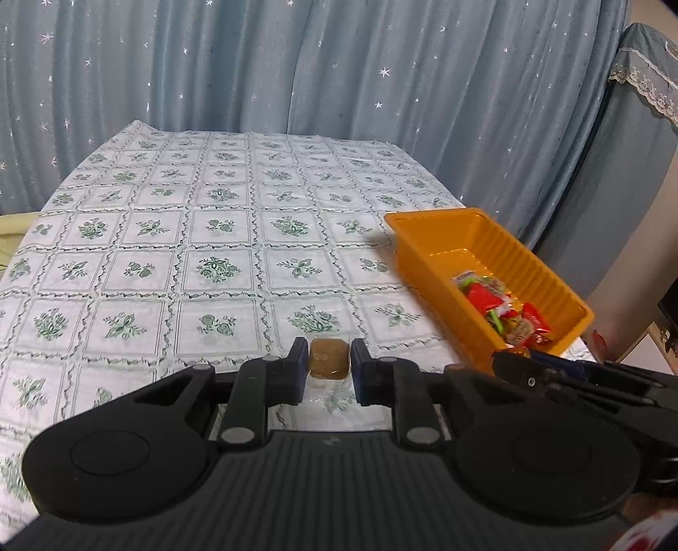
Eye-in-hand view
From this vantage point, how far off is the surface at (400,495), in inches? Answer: 1.7 in
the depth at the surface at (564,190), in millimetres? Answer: 1113 mm
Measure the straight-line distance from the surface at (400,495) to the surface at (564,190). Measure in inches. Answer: 60.8 in
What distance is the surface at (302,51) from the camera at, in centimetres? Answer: 68.0 cm
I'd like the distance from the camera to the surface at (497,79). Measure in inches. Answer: 31.1 in
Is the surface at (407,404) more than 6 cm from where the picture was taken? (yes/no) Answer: Yes
